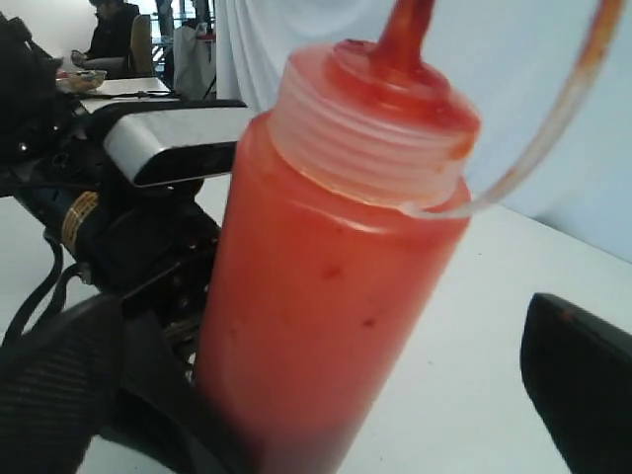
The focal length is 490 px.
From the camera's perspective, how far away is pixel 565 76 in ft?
1.705

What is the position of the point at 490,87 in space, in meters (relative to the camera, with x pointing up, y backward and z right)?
(0.161, -0.610, 0.217)

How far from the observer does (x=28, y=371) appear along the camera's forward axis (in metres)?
0.084

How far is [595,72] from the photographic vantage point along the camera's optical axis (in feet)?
1.599

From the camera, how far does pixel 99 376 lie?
0.109 m

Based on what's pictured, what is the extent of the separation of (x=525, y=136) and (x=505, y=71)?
82 mm

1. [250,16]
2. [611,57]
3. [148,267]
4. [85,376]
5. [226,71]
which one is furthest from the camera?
[226,71]

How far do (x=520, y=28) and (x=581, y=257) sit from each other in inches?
10.34

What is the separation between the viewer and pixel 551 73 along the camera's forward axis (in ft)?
1.748

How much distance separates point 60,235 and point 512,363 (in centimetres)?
32.3

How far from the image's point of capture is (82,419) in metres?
0.102

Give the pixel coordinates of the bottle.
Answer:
[326, 276]

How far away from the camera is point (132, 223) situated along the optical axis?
0.221m

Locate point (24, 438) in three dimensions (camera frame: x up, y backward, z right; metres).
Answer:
(-0.038, -0.083, -0.049)

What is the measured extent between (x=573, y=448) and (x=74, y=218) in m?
0.216

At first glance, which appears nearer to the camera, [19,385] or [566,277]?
[19,385]

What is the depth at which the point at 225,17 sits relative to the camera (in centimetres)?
101.9

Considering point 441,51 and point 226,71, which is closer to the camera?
point 441,51
